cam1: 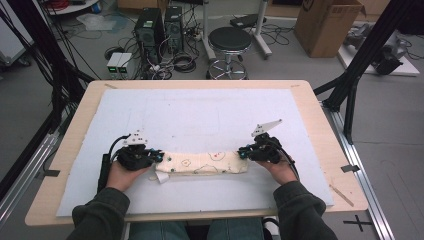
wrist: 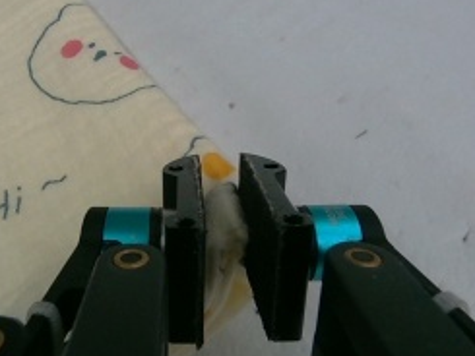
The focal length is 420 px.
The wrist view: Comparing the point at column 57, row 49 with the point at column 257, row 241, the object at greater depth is the point at column 57, row 49.
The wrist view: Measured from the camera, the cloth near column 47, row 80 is 0.143 meters away.
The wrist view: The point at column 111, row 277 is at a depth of 0.062 meters.
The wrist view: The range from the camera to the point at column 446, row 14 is 0.167 meters.
